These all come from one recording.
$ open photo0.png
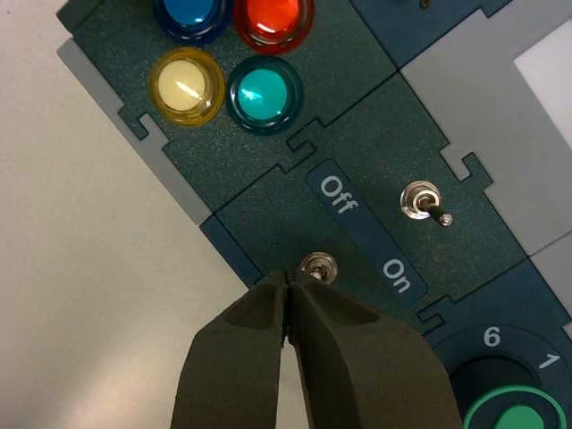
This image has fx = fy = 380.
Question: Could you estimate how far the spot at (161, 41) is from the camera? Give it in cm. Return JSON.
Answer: {"result_cm": 16.0}

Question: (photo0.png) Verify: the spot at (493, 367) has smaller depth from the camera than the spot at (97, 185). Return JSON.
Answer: {"result": true}

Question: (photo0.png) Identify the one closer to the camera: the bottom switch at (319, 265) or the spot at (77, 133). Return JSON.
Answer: {"result": "bottom switch at (319, 265)"}

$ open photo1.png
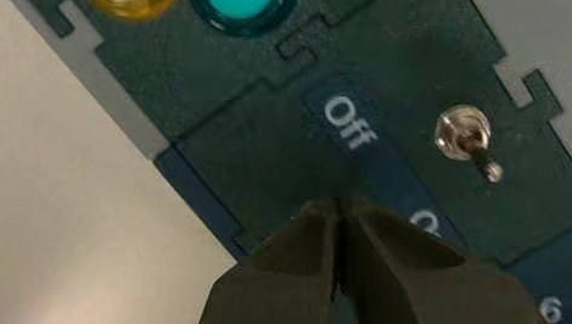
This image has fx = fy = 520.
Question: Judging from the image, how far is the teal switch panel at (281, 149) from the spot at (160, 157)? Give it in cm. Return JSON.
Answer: {"result_cm": 4.0}

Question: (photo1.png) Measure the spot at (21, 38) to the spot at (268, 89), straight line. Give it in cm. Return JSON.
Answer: {"result_cm": 15.5}

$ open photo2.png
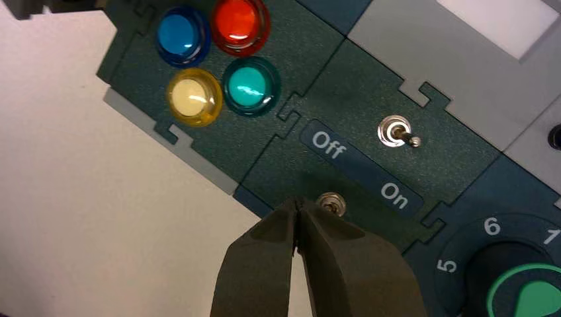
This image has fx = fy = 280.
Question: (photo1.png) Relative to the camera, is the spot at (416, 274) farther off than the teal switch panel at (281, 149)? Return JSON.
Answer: {"result": false}

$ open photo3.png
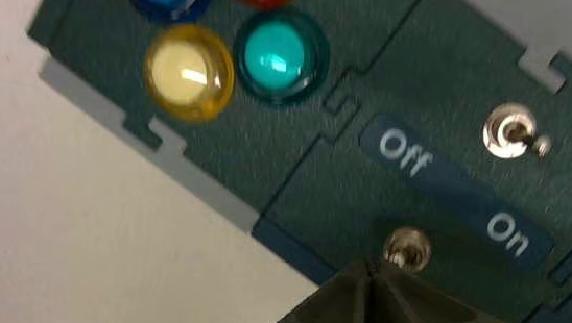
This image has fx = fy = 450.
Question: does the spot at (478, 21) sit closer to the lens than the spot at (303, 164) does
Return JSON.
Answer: {"result": true}

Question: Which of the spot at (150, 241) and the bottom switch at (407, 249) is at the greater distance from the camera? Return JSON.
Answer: {"result": "spot at (150, 241)"}

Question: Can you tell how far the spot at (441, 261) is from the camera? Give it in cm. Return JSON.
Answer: {"result_cm": 15.4}

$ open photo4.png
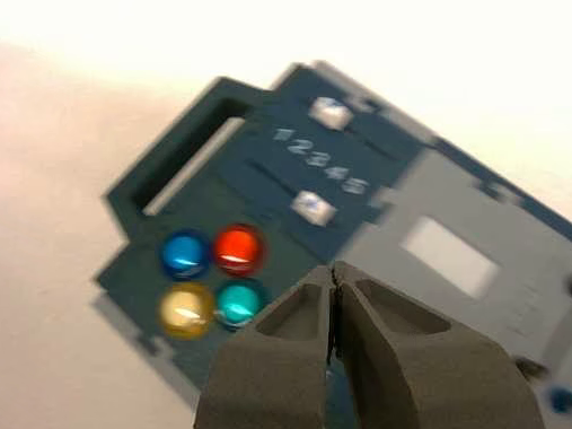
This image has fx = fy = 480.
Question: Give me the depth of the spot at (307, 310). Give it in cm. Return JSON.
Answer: {"result_cm": 10.2}

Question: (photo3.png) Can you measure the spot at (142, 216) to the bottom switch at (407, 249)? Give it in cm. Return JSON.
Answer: {"result_cm": 18.2}

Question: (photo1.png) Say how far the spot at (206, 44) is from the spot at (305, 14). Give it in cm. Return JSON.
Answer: {"result_cm": 3.1}

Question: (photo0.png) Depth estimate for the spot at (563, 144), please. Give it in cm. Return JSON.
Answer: {"result_cm": 16.4}

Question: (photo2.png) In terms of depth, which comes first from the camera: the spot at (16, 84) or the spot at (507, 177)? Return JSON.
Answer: {"result": "spot at (507, 177)"}

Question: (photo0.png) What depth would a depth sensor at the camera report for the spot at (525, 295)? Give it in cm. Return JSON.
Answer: {"result_cm": 17.8}

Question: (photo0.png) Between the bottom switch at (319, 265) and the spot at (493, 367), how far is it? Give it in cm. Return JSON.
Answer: {"result_cm": 9.2}

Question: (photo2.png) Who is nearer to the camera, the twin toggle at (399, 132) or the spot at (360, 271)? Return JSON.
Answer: {"result": "spot at (360, 271)"}

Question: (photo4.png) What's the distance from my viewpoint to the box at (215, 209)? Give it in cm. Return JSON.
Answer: {"result_cm": 31.3}

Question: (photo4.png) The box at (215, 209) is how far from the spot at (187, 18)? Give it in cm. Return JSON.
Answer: {"result_cm": 24.8}

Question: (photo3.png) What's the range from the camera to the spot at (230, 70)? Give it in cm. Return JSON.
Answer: {"result_cm": 16.3}

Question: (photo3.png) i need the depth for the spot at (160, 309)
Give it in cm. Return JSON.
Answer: {"result_cm": 29.0}

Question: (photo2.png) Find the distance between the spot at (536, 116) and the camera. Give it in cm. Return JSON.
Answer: {"result_cm": 13.9}

